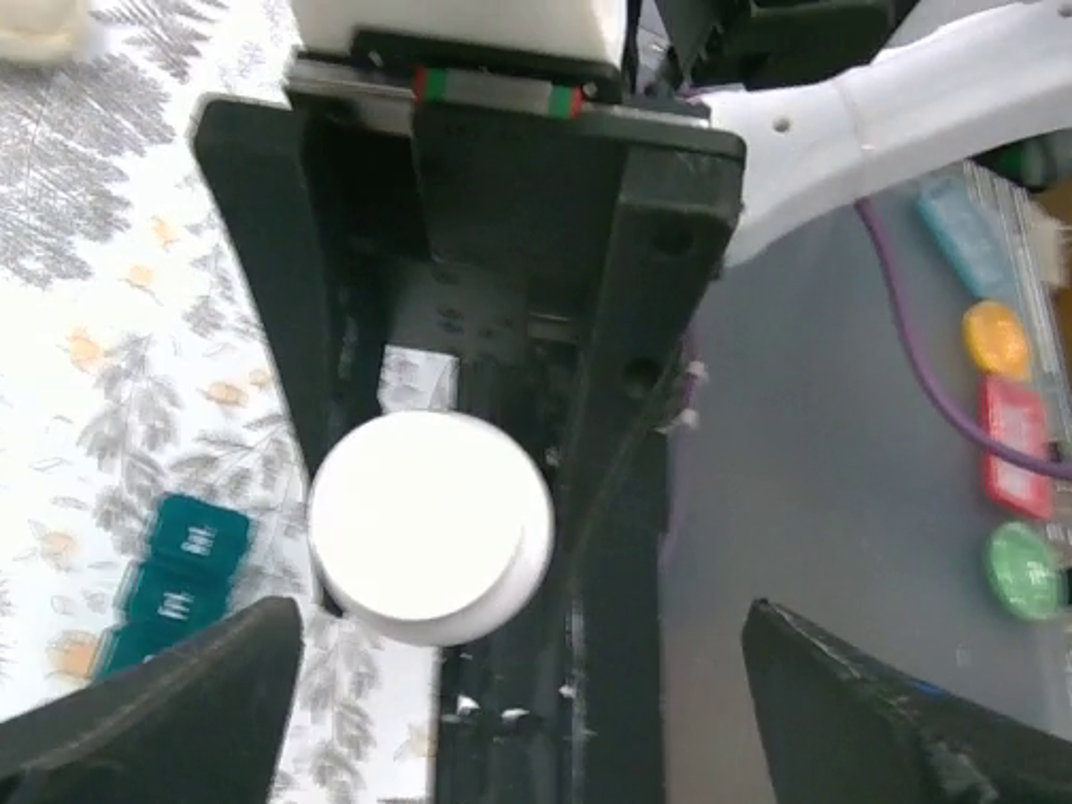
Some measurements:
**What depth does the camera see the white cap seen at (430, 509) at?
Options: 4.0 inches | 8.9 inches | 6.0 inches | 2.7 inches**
6.0 inches

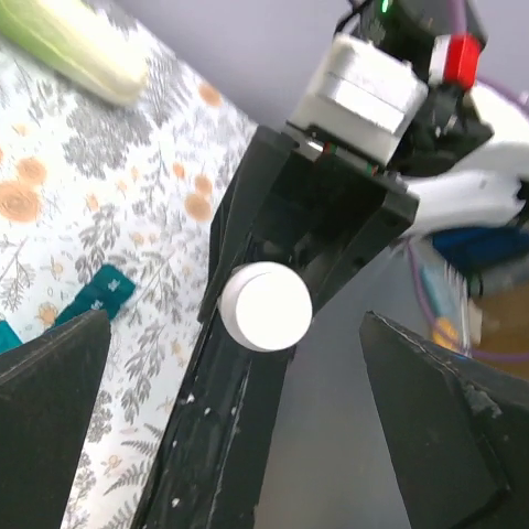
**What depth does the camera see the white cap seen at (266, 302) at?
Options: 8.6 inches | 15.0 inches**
8.6 inches

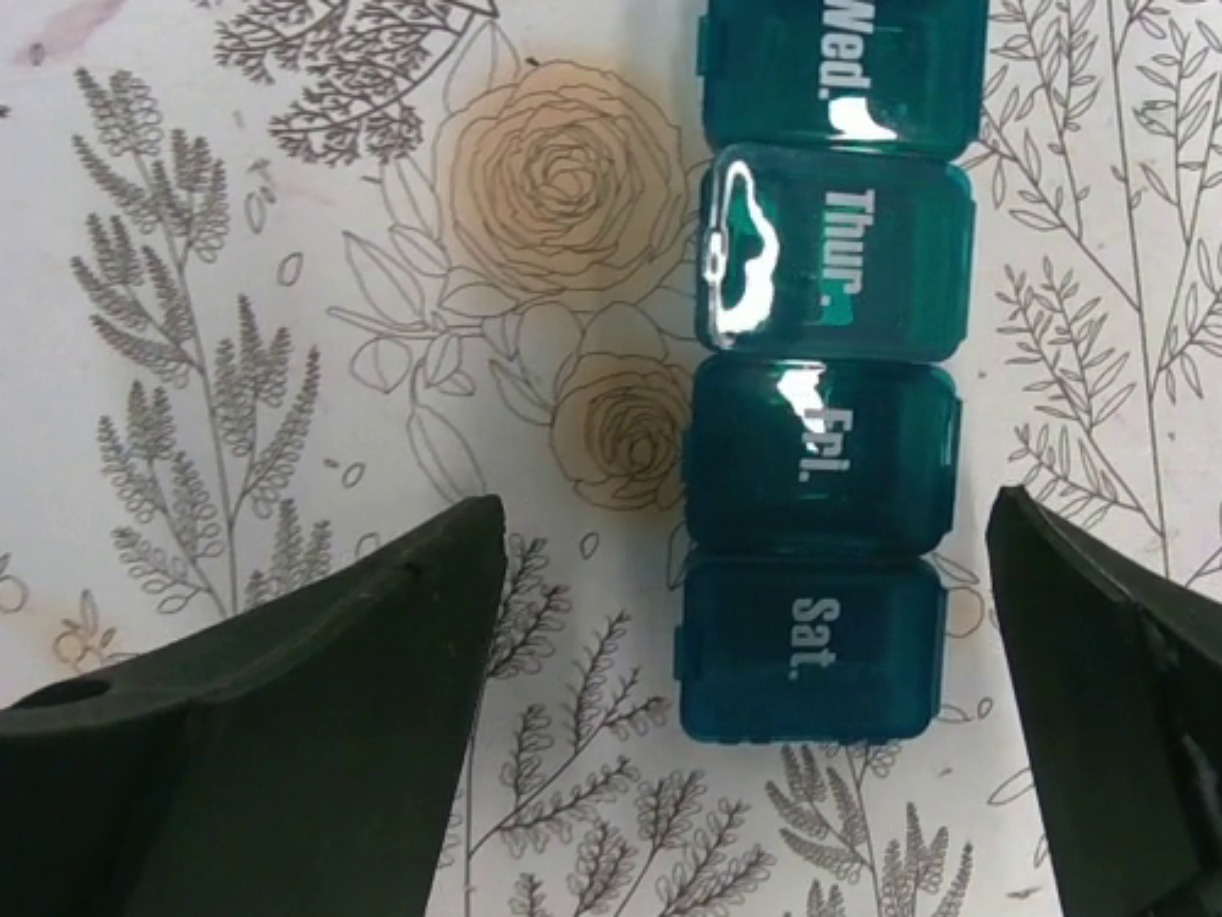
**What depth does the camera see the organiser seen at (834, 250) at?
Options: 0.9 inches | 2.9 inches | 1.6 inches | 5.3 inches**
5.3 inches

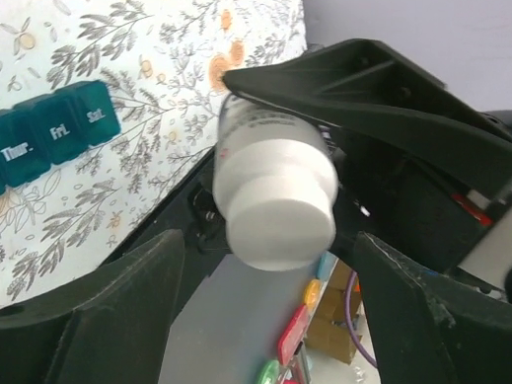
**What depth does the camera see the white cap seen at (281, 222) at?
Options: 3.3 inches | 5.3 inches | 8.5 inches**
5.3 inches

